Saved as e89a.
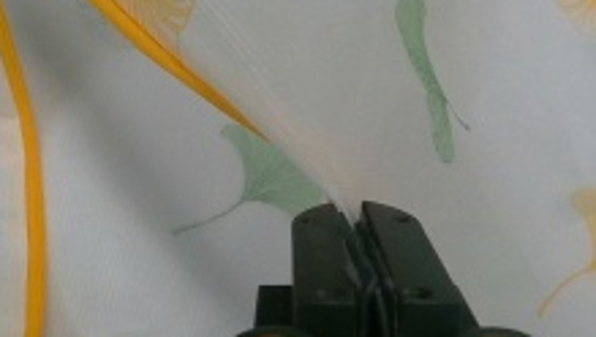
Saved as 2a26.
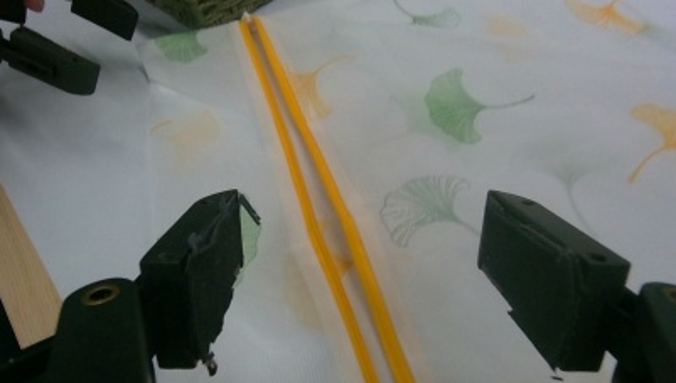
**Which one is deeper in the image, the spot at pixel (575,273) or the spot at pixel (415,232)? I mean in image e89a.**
The spot at pixel (575,273)

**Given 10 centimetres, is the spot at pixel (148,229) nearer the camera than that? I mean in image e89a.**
No

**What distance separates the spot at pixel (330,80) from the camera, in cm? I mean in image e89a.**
24.6 centimetres

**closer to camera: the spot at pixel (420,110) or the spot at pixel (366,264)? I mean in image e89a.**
The spot at pixel (366,264)

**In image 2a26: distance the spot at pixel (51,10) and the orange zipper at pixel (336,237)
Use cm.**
34.8 centimetres

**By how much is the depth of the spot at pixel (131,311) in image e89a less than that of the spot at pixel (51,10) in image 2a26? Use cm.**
12.3 centimetres

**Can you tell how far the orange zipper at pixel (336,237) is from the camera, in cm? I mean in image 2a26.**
18.0 centimetres

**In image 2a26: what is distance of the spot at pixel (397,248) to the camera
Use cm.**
17.4 centimetres

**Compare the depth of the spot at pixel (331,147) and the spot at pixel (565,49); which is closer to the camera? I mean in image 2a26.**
The spot at pixel (331,147)

